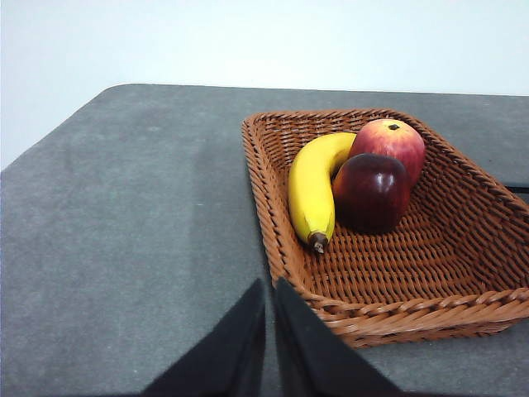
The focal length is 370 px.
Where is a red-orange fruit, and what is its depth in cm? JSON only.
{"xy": [388, 141], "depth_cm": 34.7}
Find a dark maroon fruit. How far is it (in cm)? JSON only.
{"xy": [371, 193], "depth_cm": 30.7}
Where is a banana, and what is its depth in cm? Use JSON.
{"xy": [313, 186], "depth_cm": 32.7}
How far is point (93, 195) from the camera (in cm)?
39.6
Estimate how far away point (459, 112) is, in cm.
65.2
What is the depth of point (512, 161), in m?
0.491
